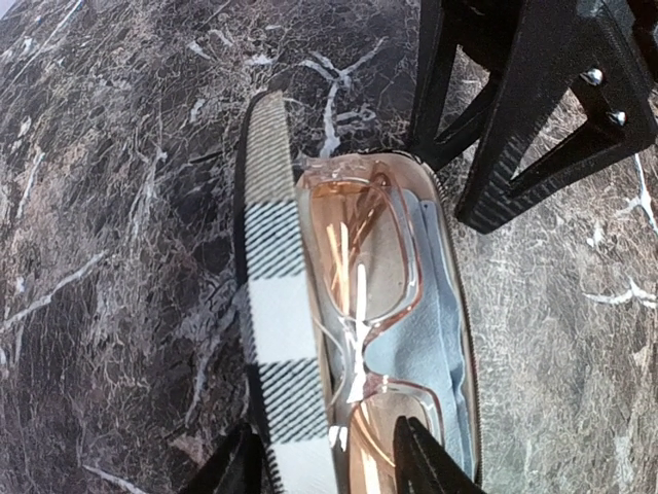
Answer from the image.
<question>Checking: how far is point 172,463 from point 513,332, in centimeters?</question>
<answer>16.4 cm</answer>
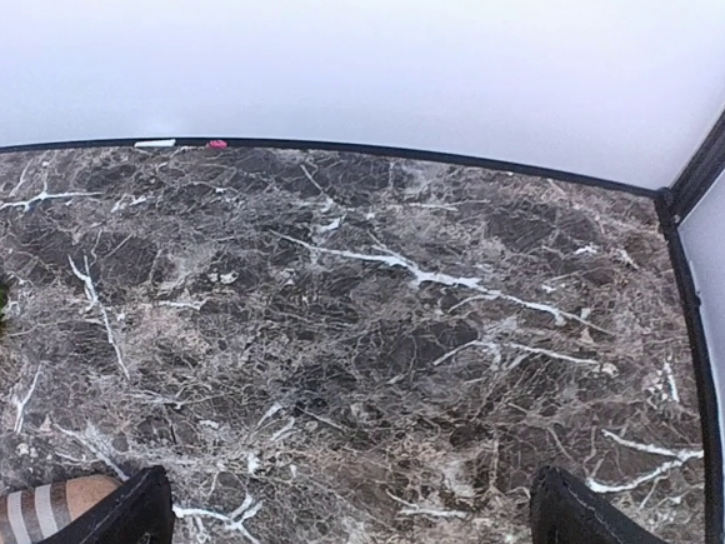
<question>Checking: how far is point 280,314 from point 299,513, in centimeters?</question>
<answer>16.1 cm</answer>
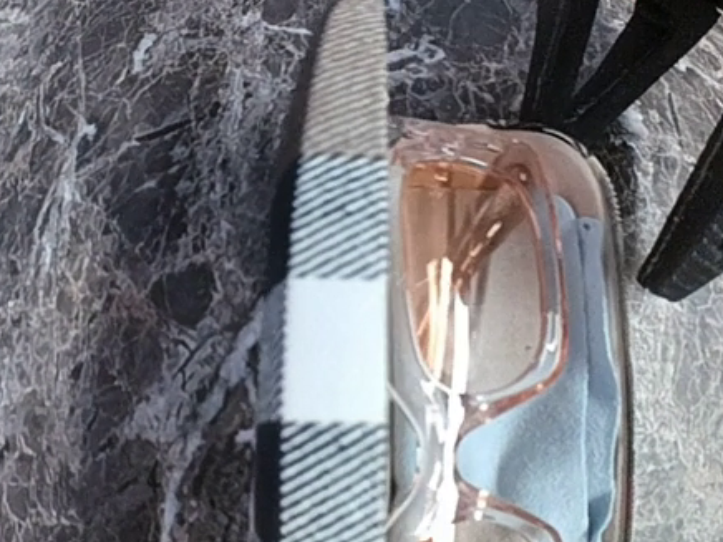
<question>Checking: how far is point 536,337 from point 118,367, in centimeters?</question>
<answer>10.0 cm</answer>
